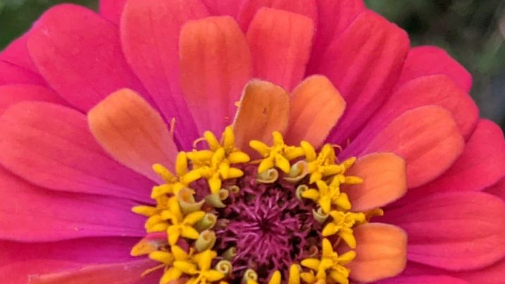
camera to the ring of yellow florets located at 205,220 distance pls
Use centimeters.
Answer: Approximately 16.7 centimeters
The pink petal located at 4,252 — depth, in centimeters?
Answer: Approximately 15.9 centimeters
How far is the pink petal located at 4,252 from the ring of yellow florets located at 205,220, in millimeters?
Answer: Approximately 28 millimeters
